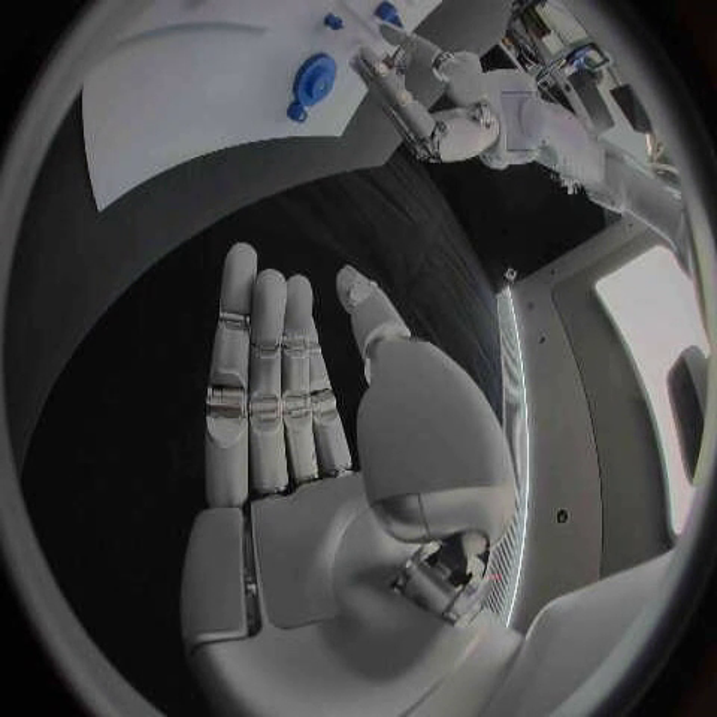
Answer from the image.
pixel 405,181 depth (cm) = 154.1
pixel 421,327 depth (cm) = 104.0
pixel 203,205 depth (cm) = 18.9
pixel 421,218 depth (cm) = 149.4
